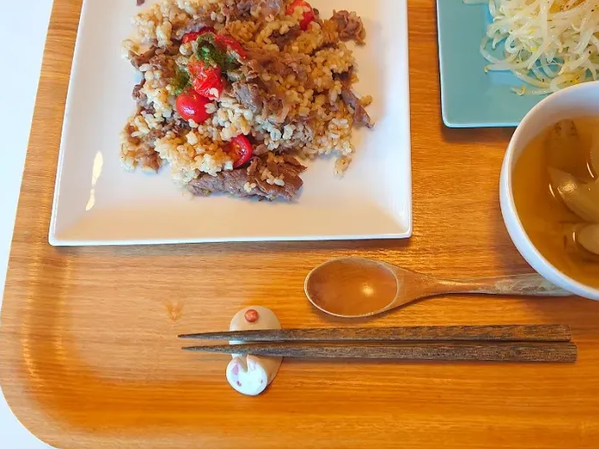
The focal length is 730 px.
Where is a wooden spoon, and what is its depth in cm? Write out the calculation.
Position in the image: (400, 285)
Edges: (304, 288), (569, 293)
Size in the image = √((569 - 304)² + (293 - 288)²) = 265 px
Real size ≈ 15.4 cm
Distance from the camera = focal length · real size / size in the image = 730 · 15.4 / 265 = 42.4 cm
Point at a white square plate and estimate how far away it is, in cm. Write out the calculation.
Position in the image: (211, 219)
Edges: (60, 152), (406, 48)
Size in the image = √((406 - 60)² + (152 - 48)²) = 361 px
Real size ≈ 22.5 cm
Distance from the camera = focal length · real size / size in the image = 730 · 22.5 / 361 = 45.5 cm
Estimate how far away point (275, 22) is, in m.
0.459
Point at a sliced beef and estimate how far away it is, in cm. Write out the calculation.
Position in the image: (253, 180)
Edges: (189, 186), (304, 168)
Size in the image = √((304 - 189)² + (186 - 168)²) = 116 px
Real size ≈ 6.9 cm
Distance from the camera = focal length · real size / size in the image = 730 · 6.9 / 116 = 43.4 cm
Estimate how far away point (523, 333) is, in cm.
40.8
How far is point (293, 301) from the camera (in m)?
0.426
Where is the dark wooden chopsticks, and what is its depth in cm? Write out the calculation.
Position in the image: (401, 341)
Edges: (183, 335), (575, 345)
Size in the image = √((575 - 183)² + (345 - 335)²) = 392 px
Real size ≈ 21.8 cm
Distance from the camera = focal length · real size / size in the image = 730 · 21.8 / 392 = 40.6 cm
